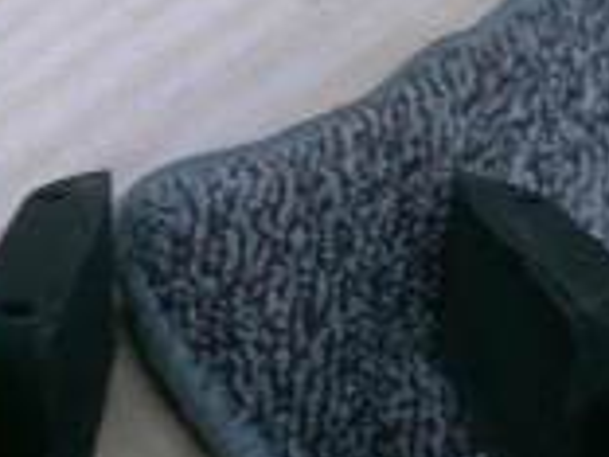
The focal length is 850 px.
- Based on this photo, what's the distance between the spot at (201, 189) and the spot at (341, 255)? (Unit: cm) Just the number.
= 1.8
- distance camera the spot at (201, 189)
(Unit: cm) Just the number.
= 9.7
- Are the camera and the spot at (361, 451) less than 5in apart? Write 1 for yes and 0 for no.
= 1
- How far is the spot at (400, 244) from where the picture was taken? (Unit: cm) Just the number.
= 9.9
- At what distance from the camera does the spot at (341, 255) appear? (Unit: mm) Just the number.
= 97
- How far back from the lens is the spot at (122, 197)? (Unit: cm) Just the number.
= 10.1
